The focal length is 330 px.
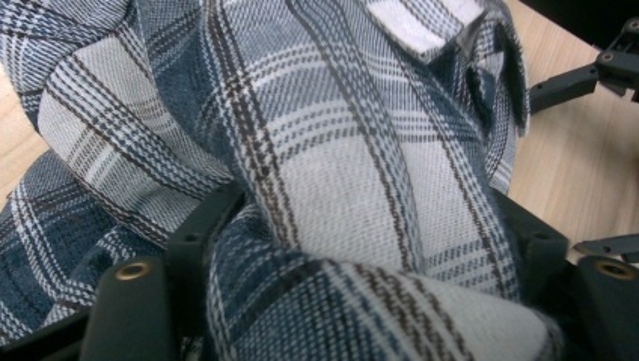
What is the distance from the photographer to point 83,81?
85mm

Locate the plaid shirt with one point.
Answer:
(354,187)

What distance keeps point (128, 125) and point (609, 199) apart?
0.274m

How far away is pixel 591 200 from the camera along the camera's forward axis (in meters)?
0.210

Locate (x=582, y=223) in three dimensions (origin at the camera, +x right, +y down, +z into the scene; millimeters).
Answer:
(164, 27, 202)

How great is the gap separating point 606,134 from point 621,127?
0.020m

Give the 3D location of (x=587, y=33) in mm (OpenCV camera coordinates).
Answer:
(267, -147, 325)

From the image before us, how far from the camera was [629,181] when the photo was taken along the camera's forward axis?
22.4 cm

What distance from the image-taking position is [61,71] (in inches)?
3.33

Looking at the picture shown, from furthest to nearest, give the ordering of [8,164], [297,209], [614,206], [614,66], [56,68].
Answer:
[614,206] → [614,66] → [8,164] → [56,68] → [297,209]

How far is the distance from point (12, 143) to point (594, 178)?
0.333 m

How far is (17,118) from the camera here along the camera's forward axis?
154 mm

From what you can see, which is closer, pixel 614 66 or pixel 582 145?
pixel 614 66

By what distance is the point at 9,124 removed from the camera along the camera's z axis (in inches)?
5.99

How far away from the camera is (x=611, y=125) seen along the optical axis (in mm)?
242

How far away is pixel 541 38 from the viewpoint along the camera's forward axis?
26.7 cm

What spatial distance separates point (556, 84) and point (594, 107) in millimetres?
73

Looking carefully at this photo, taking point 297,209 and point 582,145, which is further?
point 582,145
